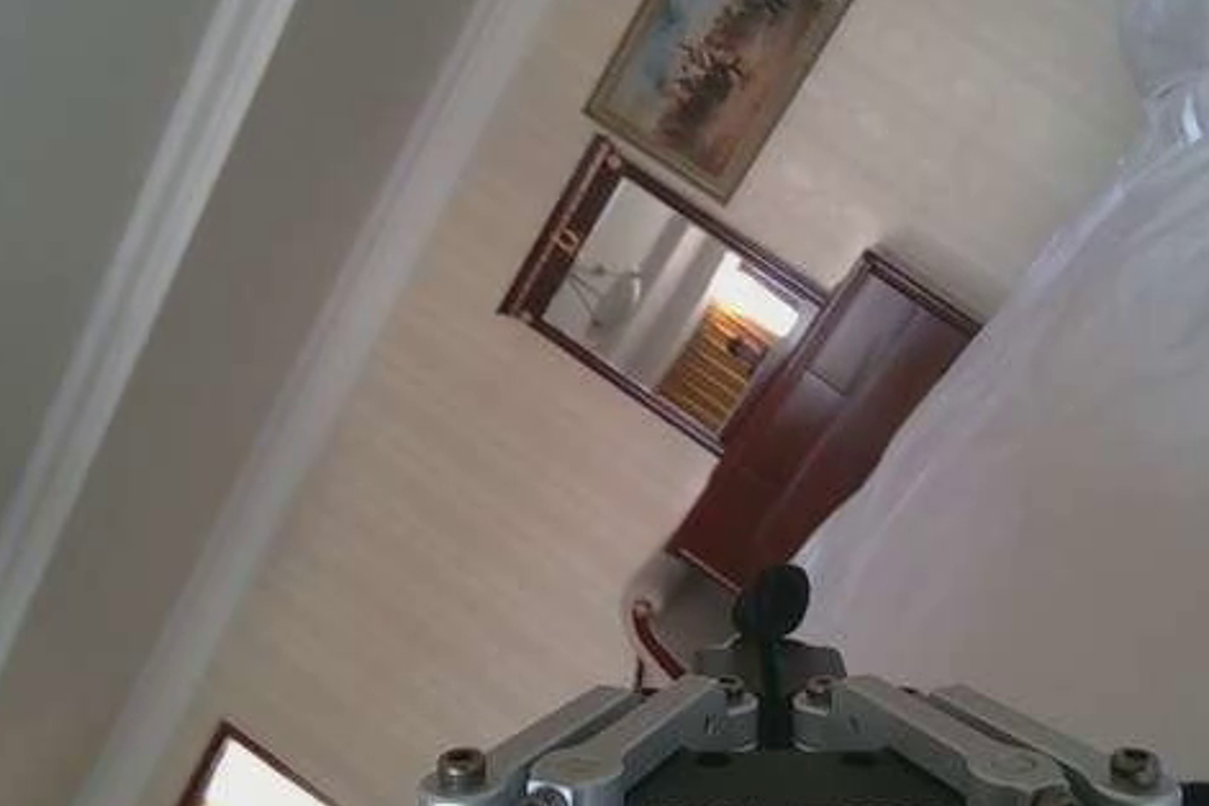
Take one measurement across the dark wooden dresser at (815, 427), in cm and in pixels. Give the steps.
Real size ~ 112.2 cm
Opposite edges: (707, 572), (923, 284)
Apparent size = sqrt((923 - 707)**2 + (572 - 284)**2) = 360 px
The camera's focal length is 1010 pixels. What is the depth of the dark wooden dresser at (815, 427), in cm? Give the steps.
Depth = focal length * real size / apparent size = 1010 * 112.2 / 360 = 314.8 cm
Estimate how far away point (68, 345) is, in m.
2.806
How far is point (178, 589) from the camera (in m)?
4.019
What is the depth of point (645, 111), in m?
3.420
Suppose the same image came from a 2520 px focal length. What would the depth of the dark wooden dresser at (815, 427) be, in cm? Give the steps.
Depth = focal length * real size / apparent size = 2520 * 112.2 / 360 = 785.4 cm
